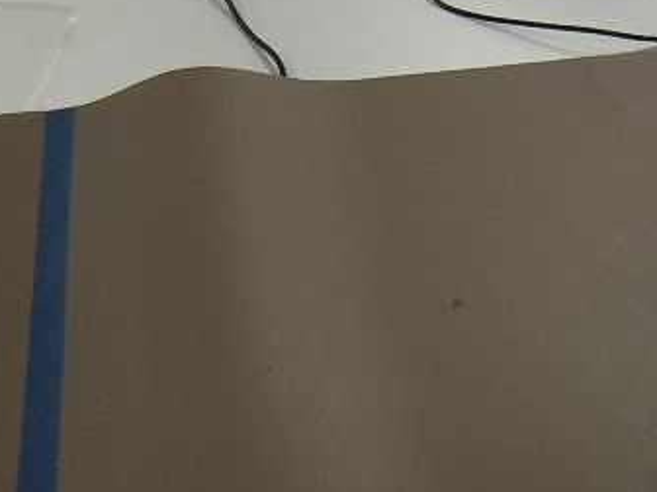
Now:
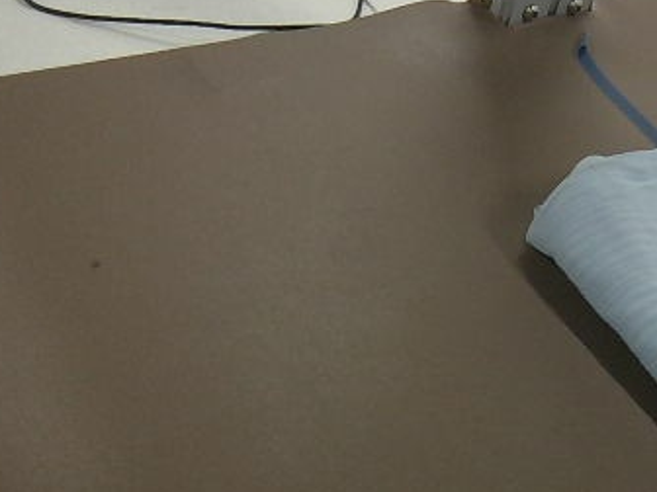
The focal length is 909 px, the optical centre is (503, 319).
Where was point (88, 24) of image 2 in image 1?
[490, 26]
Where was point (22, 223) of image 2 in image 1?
[389, 243]
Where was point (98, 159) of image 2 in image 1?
[479, 177]
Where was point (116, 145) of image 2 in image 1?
[500, 163]
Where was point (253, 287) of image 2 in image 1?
[629, 358]
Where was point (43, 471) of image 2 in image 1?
out of view
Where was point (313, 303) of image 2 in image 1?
out of view
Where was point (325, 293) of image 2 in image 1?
out of view
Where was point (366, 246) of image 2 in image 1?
out of view
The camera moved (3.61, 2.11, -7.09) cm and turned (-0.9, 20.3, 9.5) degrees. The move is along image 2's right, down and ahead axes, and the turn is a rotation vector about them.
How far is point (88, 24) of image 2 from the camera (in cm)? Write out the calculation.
Match in image 1: (490, 26)
Lens distortion: small
Without the rotation = (490, 26) rotated by (0.9, -20.3, -9.5) degrees = (96, 20)
Parallax in x = 96 - 88 = 8 px, too small to triangulate
Depth by eye ≈ 58.9 cm
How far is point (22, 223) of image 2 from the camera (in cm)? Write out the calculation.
Match in image 1: (389, 243)
Lens distortion: small
Without the rotation = (389, 243) rotated by (0.9, -20.3, -9.5) degrees = (18, 270)
Parallax in y = 270 - 223 = 47 px
Pixels from centre = 270 - 319 = -49 px
Depth = (focal length × move down - pixels from centre × move ahead) / parallax = (909 × 2.11 - (-49) × (-7.09)) / 47 = (1917.99 - 347.41) / 47 = 1570.58 / 47 = 33.4 cm
